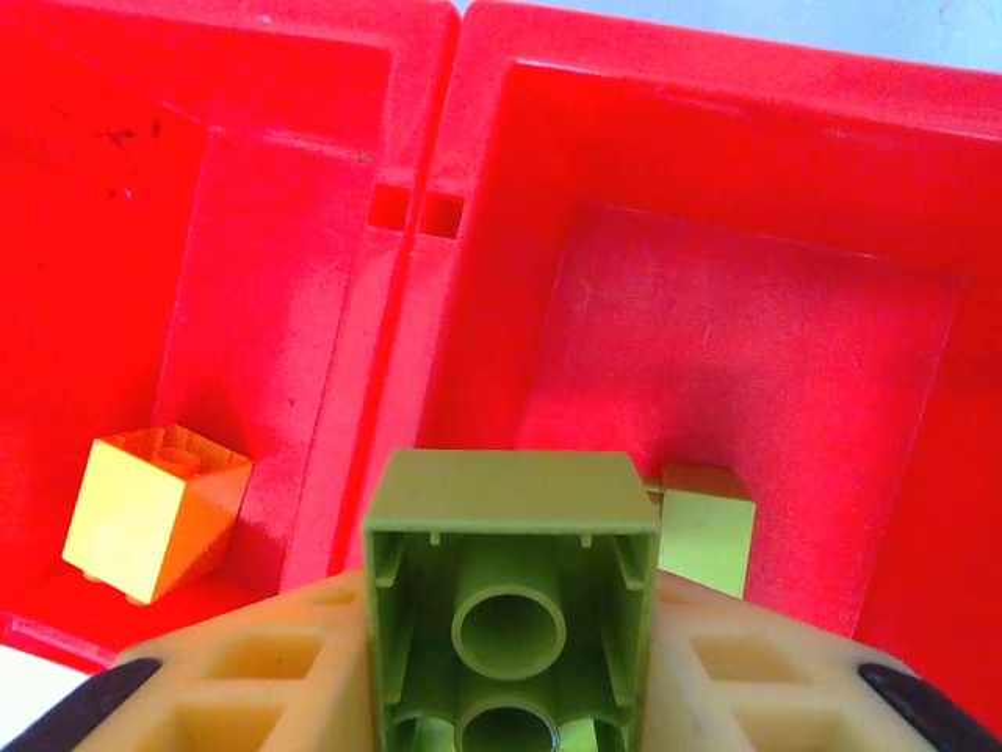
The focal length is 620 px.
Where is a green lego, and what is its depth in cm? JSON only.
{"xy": [512, 560], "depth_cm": 7.3}
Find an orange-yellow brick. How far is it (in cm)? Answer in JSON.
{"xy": [162, 492], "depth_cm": 16.8}
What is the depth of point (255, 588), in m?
0.20
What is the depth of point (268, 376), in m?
0.19
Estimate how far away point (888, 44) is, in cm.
15.1
